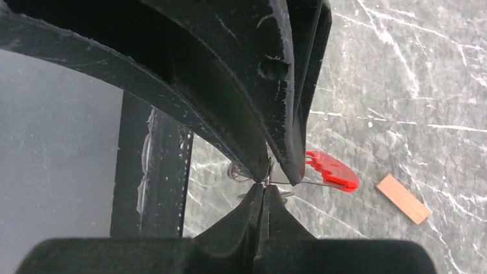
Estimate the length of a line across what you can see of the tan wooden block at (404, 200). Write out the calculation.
Actual size ~ 7.5 cm
Edge pixels: (382, 180), (424, 218)
Size in pixels = sqrt((424 - 382)**2 + (218 - 180)**2) = 57 px
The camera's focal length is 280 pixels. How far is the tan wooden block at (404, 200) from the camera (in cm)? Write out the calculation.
Depth = focal length * actual size / size in pixels = 280 * 7.5 / 57 = 36.8 cm
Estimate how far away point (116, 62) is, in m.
0.070
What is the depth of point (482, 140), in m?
0.374
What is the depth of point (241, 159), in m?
0.121
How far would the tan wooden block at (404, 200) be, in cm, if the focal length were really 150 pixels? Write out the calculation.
Depth = focal length * actual size / size in pixels = 150 * 7.5 / 57 = 19.7 cm
